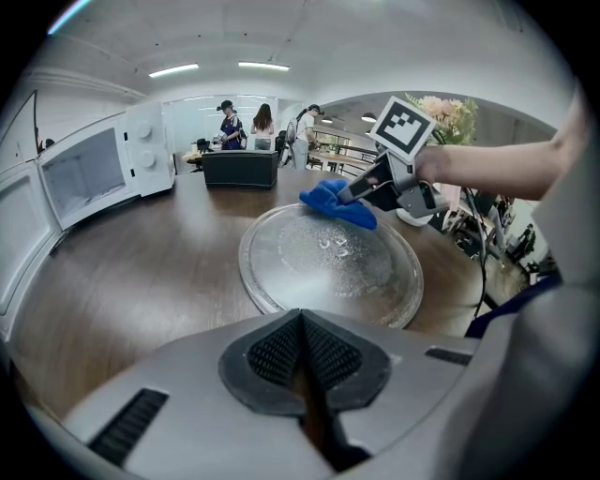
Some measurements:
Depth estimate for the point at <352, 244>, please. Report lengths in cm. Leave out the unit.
20.4
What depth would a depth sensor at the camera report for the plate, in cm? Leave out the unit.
17.1
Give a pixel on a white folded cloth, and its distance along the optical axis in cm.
Not in frame.
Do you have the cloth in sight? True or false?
True.
